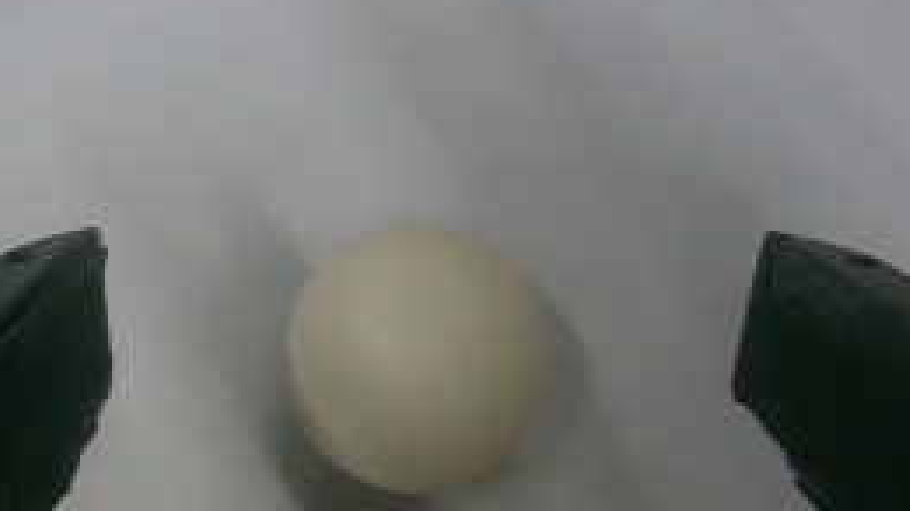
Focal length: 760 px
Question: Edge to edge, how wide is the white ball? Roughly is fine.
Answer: Approximately 4 cm.

